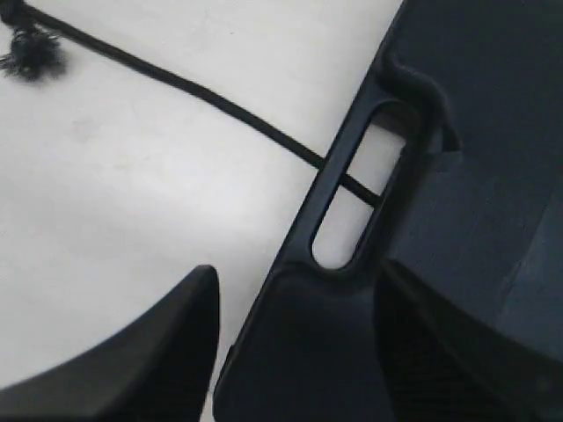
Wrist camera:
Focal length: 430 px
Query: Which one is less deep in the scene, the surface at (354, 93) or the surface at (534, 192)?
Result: the surface at (534, 192)
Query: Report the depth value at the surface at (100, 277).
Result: 26.4 centimeters
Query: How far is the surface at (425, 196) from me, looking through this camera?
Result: 21.0 centimeters
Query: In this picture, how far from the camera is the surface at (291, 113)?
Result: 27.8 centimeters
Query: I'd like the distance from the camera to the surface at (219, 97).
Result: 28.0 centimeters
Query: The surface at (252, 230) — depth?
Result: 26.7 centimeters
